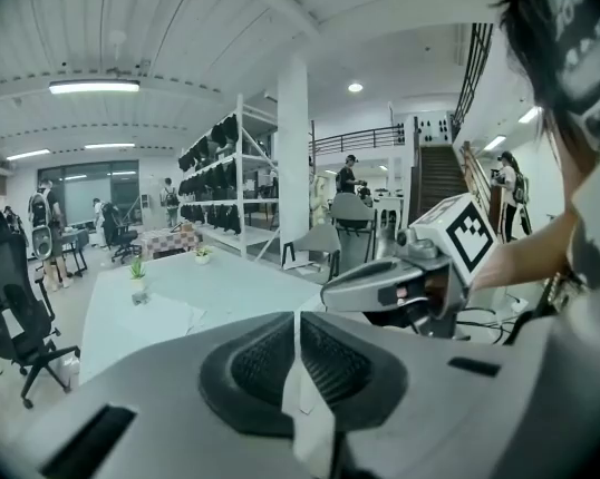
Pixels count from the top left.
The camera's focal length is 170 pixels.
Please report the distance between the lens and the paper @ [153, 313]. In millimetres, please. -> I'd say 350 mm.
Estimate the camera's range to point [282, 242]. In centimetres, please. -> I'd say 182.3 cm.
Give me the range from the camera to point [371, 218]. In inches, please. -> I'd say 65.4 in.
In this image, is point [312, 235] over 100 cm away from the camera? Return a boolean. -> true
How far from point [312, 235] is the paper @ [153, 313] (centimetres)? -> 142.2 cm
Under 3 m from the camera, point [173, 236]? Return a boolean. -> true
